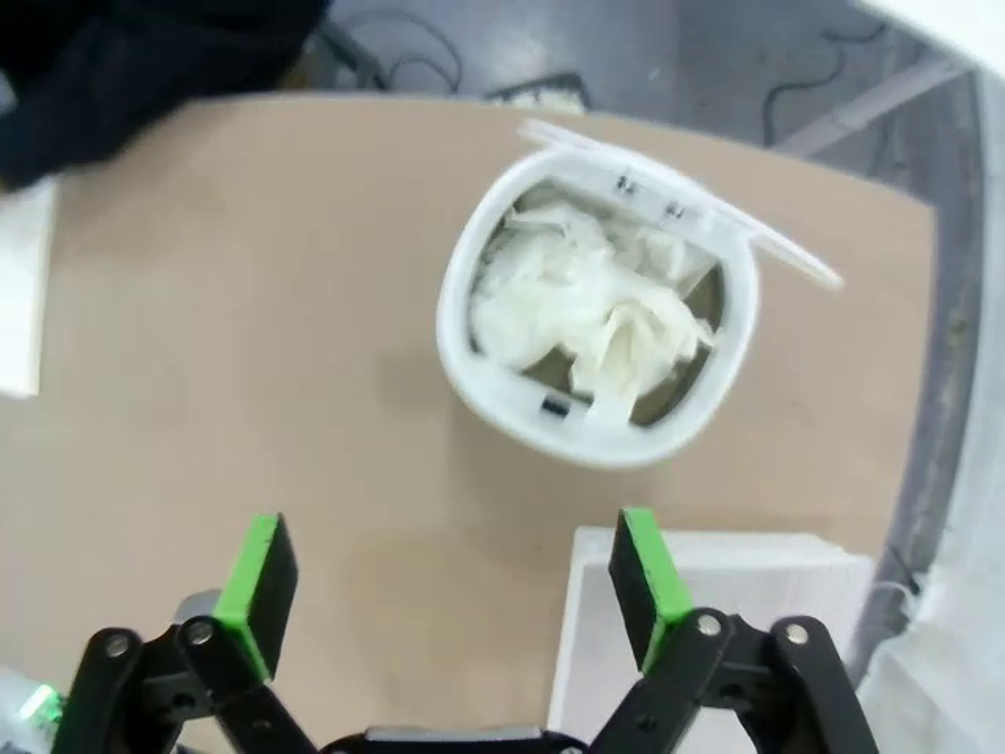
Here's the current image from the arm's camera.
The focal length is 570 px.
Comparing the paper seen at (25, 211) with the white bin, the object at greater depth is the paper.
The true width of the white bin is 13 centimeters.
